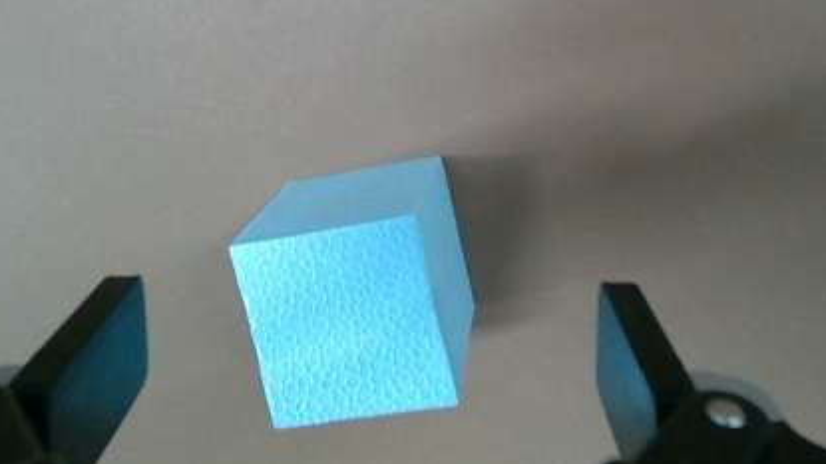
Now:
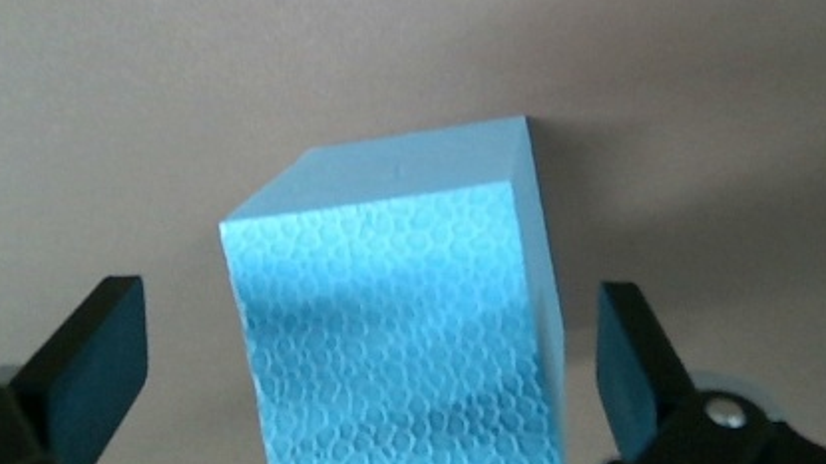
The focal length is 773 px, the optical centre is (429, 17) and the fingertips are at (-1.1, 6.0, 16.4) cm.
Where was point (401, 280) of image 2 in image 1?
[348, 279]
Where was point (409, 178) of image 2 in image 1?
[353, 210]
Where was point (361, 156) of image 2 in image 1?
[324, 189]
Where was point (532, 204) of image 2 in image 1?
[441, 219]
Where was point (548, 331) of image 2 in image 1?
[445, 307]
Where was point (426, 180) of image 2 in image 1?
[364, 212]
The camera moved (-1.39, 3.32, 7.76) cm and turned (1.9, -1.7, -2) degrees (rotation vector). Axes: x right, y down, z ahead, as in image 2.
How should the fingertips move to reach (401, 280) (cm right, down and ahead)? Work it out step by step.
In image 1: (348, 279)
Lens distortion: small
With the camera's turn undone = (348, 279) rotated by (-1.9, 1.7, 2) degrees = (361, 304)
Disparity in x = 361 - 401 = -40 px
Pixels from centre = 361 - 429 = -68 px
Depth = (focal length * move right - pixels from centre * move ahead) / disparity = (773 * (-1.39) - (-68) * 7.76) / (-40) = (-1074.47 - (-527.68)) / (-40) = -546.79 / (-40) = 13.7 cm
Right of the camera = (x - centre x) * depth / focal length = (401 - 429) * 13.7 / 773 = -0.5 cm
Down from the camera = (y - centre y) * depth / focal length = (280 - 17) * 13.7 / 773 = 4.7 cm
From the fingertips = (right, down, depth) - fingertips = (-0.5, 4.7, 13.7) - (-1.1, 6.0, 16.4) = (0.6, -1.3, -2.7) cm
Would the fingertips close on that exact spot? maybe
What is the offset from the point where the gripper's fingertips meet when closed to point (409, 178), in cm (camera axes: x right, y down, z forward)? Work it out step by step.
In image 1: (353, 210)
Lens distortion: small
With the camera's turn undone = (353, 210) rotated by (-1.9, 1.7, 2) degrees = (368, 235)
Disparity in y = 235 - 178 = 57 px
Pixels from centre = 235 - 17 = 218 px
Depth = (focal length * move down - pixels from centre * move ahead) / disparity = (773 * 3.32 - 218 * 7.76) / 57 = (2566.36 - 1691.68) / 57 = 874.68 / 57 = 15.3 cm
Right of the camera = (x - centre x) * depth / focal length = (409 - 429) * 15.3 / 773 = -0.4 cm
Down from the camera = (y - centre y) * depth / focal length = (178 - 17) * 15.3 / 773 = 3.2 cm
From the fingertips = (right, down, depth) - fingertips = (-0.4, 3.2, 15.3) - (-1.1, 6.0, 16.4) = (0.7, -2.8, -1.1) cm
Would the fingertips close on that exact spot? no
